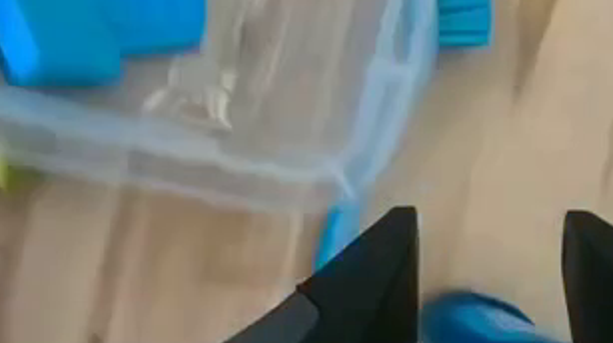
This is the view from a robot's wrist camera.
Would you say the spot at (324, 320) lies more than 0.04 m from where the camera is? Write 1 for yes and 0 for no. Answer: 1
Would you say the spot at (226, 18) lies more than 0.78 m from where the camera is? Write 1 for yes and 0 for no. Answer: 0
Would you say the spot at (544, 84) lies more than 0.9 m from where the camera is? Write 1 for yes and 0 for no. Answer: 0
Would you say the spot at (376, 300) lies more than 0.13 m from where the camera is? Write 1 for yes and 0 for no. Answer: 0
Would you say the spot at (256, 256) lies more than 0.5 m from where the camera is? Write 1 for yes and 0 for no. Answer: 0
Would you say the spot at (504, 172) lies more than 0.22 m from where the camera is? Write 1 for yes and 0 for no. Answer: 1
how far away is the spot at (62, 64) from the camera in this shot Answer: 0.251 m
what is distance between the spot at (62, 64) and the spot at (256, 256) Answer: 0.135 m
